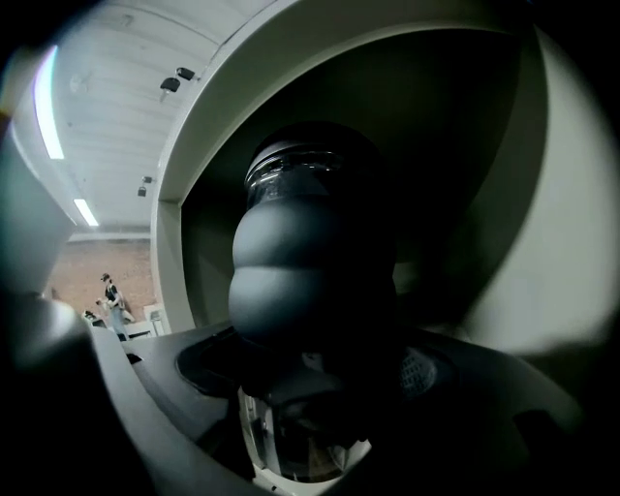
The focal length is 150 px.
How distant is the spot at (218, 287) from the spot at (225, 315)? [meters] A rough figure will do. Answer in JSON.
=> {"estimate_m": 0.03}
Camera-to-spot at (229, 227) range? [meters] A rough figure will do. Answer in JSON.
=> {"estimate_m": 0.16}
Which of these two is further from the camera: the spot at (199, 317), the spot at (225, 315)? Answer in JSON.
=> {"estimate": "spot at (225, 315)"}
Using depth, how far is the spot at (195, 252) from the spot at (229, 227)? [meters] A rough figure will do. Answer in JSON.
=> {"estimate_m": 0.05}
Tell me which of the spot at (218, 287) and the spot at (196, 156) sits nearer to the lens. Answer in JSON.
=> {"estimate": "spot at (196, 156)"}
